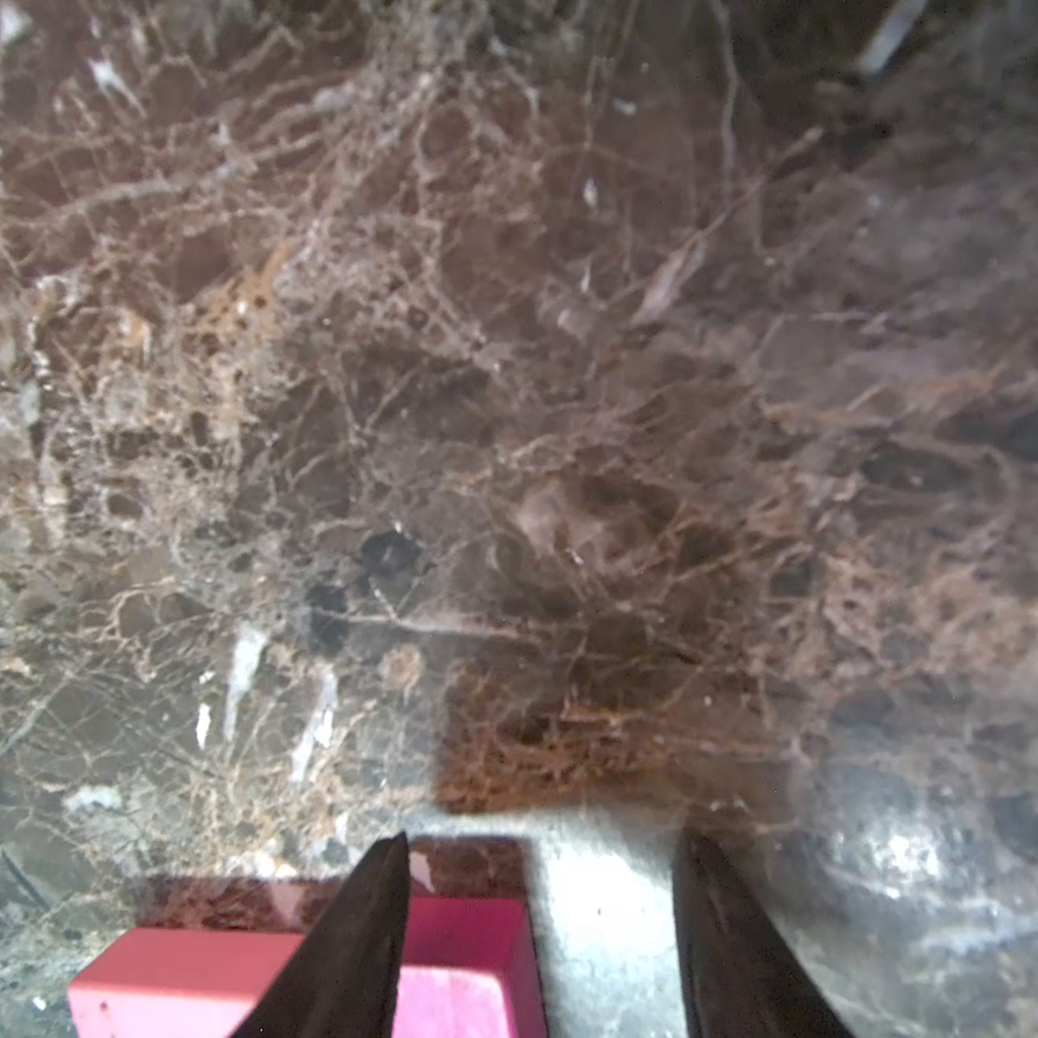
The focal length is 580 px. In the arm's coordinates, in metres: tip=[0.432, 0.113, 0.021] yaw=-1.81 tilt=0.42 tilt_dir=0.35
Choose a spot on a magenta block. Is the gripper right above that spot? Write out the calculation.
Magenta block: pixel (475, 951)
Where the gripper would land: (547, 839)
Gap right in the picture: about -0.010 m
Gap up in the picture: about -0.014 m
Picture right, in the arm's axes = (cos(yaw), sin(yaw)) = (cos(-1.81), sin(-1.81)) = (-0.237, -0.972)
Picture up, in the arm's axes = (-sin(yaw), cos(yaw)) = (0.972, -0.237)
Move = gap right * picture right + gap up * picture up = -0.010 * (-0.237, -0.972) + (-0.014) * (0.972, -0.237) = (-0.011, 0.013) m
New position = tip + move = (0.432, 0.113) + (-0.011, 0.013) = (0.421, 0.126) m
Length of the move = sqrt((-0.011)^2 + 0.013^2) = 0.017 m
Lined up (within 0.02 m)? 0.017 < 0.02, so yes
